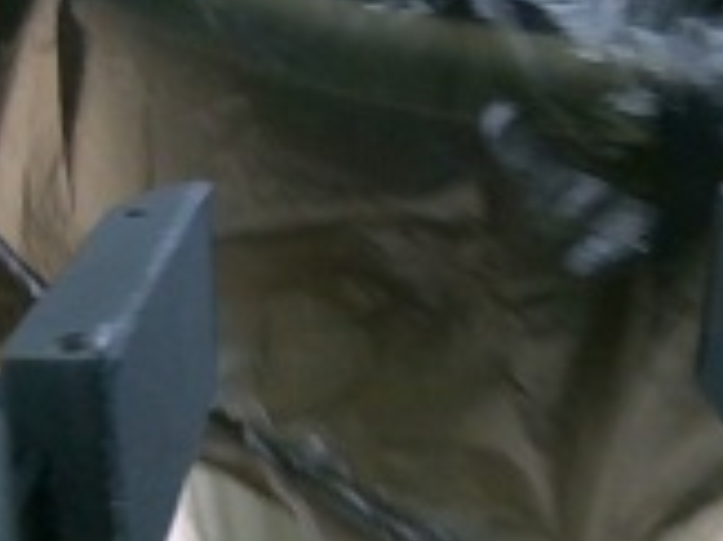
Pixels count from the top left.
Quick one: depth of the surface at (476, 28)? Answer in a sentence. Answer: Seen from the camera, the surface at (476, 28) lies at a depth of 0.133 m.
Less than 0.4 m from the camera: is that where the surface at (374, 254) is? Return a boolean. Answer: true
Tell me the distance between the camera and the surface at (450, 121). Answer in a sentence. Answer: The camera sees the surface at (450, 121) at a depth of 0.136 m.
